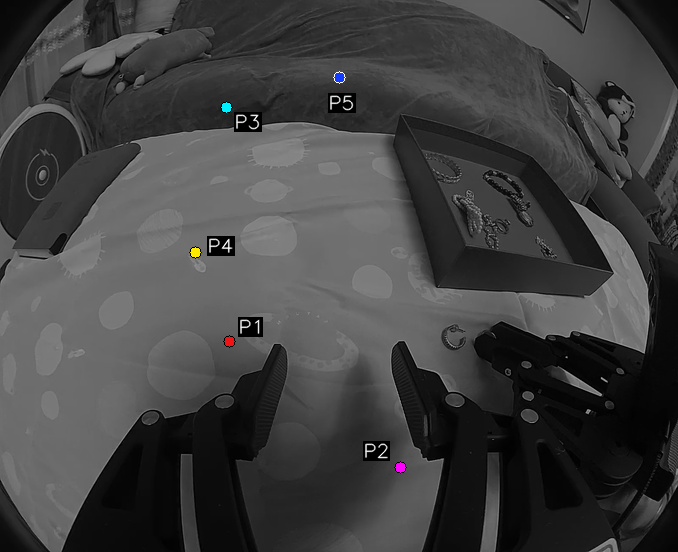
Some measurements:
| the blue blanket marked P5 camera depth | 58 centimeters |
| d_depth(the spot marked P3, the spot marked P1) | 44 centimeters |
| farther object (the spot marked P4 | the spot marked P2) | the spot marked P4 |
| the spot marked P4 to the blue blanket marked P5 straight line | 71 centimeters |
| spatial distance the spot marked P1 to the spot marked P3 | 76 centimeters |
